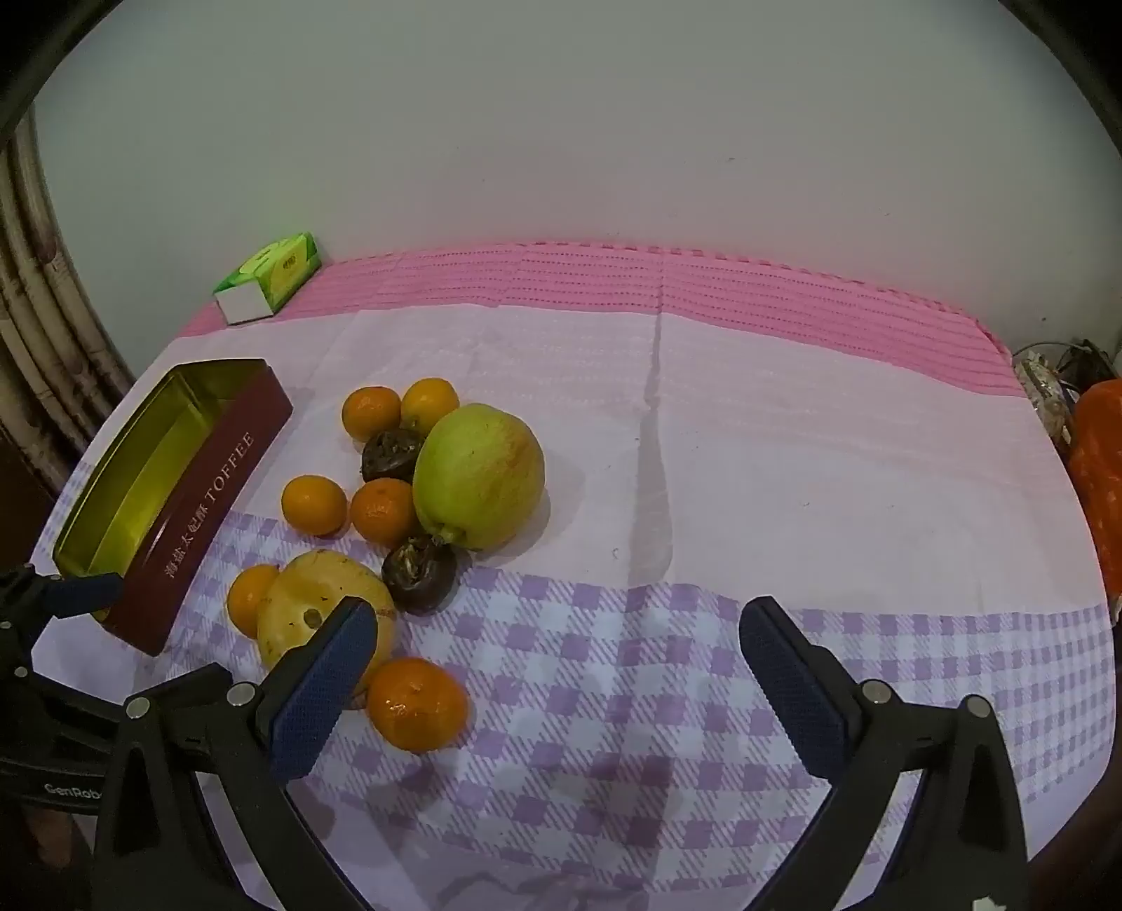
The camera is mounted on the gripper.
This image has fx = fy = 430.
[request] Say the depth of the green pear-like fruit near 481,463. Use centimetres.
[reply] 18.2 cm.
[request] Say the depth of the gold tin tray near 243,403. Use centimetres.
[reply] 24.9 cm.
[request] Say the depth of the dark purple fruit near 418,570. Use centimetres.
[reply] 19.1 cm.
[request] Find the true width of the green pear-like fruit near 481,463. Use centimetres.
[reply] 5.9 cm.
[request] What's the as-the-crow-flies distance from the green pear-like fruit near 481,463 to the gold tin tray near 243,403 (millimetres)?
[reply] 211 mm.
